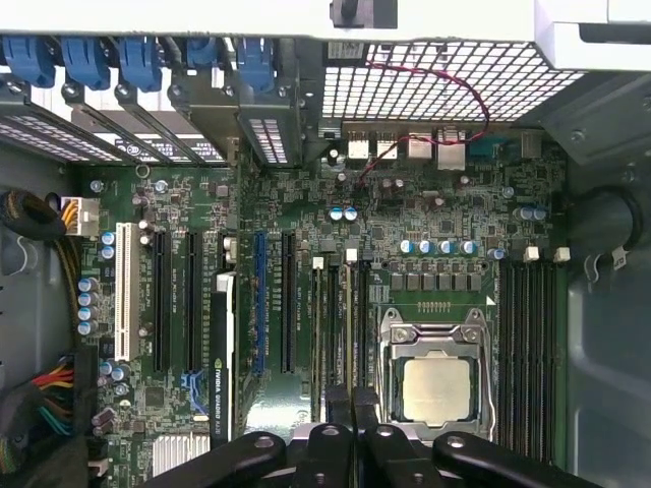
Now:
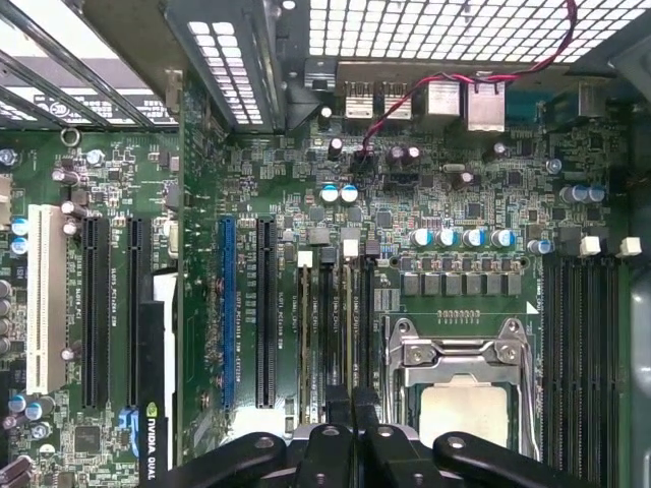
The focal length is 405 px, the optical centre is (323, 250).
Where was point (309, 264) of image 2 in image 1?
[321, 267]
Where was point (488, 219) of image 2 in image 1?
[457, 232]
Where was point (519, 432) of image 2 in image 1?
[479, 395]
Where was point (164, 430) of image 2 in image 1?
[226, 377]
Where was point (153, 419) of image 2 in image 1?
[219, 369]
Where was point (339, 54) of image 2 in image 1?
[343, 116]
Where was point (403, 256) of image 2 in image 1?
[391, 261]
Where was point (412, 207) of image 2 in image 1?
[398, 224]
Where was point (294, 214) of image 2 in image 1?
[309, 228]
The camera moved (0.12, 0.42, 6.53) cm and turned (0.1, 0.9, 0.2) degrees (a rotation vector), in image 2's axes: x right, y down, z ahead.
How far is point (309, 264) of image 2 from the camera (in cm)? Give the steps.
In image 1: (321, 267)
Lens distortion: small
With the camera's turn undone = (321, 267) rotated by (-0.1, -0.9, -0.2) degrees = (315, 268)
Shift in x = 315 − 309 = 6 px, too small to triangulate
Depth by eye ≈ 18.0 cm
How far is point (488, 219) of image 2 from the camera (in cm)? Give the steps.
In image 1: (457, 232)
Lens distortion: small
With the camera's turn undone = (457, 232) rotated by (-0.1, -0.9, -0.2) degrees = (450, 232)
Shift in x = 450 − 488 = -38 px
Pixels from centre = 450 − 323 = 127 px
Depth = (focal length × move right − pixels from centre × move ahead) / shift = (405 × 0.12 − 127 × 6.53) / (-38) = (48.6 − 829.31) / (-38) = -780.71 / (-38) = 20.5 cm
